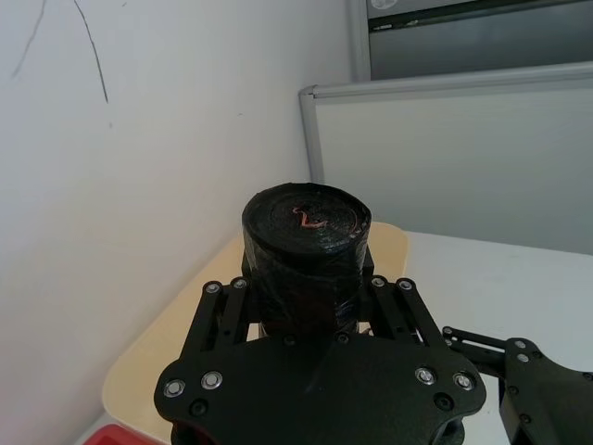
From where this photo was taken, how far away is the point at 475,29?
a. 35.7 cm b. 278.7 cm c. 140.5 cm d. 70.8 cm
d
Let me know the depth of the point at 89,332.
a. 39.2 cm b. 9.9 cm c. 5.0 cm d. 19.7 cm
a
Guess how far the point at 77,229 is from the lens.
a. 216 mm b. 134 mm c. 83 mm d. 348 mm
d
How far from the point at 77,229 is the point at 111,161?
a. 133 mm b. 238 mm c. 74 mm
c
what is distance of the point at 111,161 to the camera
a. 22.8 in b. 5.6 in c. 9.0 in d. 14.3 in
d
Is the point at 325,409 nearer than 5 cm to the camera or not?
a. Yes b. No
b
